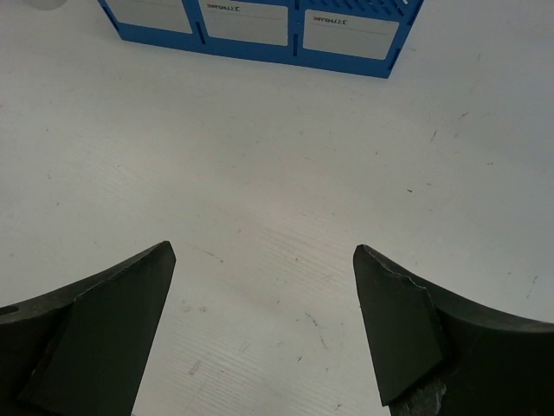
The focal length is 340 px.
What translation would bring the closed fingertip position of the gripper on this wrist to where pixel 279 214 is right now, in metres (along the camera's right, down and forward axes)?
(0.008, -0.015, 0.191)

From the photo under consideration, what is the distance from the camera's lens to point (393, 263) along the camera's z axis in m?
0.116

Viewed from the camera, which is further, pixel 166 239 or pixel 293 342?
pixel 166 239

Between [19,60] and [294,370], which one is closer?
[294,370]

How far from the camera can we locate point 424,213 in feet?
1.103

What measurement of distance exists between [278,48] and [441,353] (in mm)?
360

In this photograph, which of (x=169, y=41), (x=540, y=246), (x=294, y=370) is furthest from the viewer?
(x=169, y=41)

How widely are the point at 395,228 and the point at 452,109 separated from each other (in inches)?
5.93

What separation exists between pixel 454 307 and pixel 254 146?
0.991 ft

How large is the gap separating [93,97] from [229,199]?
0.664 feet

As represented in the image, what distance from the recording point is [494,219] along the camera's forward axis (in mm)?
333

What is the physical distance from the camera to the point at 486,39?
1.270 feet

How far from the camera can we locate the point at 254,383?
0.987ft

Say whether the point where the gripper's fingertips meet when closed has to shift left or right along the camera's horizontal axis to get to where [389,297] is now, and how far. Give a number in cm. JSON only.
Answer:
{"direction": "right", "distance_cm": 4.1}

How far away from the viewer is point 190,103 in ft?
1.231

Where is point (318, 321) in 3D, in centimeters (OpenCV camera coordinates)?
(3.8, 10.0, 31.3)

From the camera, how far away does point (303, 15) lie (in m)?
0.318

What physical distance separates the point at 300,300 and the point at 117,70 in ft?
1.082

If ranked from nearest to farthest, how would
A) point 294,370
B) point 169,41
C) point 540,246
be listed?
point 294,370
point 540,246
point 169,41

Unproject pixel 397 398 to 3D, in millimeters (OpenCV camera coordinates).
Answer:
(35, 54, 97)

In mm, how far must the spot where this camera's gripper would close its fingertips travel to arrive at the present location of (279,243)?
184

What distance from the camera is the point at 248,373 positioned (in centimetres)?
30.3

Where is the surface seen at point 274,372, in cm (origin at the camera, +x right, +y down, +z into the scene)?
(-0.2, 14.3, 30.3)

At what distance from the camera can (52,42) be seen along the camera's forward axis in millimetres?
401

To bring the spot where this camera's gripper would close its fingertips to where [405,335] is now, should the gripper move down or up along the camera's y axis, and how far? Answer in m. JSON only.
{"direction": "down", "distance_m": 0.017}

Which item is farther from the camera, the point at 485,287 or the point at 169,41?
the point at 169,41

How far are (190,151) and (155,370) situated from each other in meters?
0.217
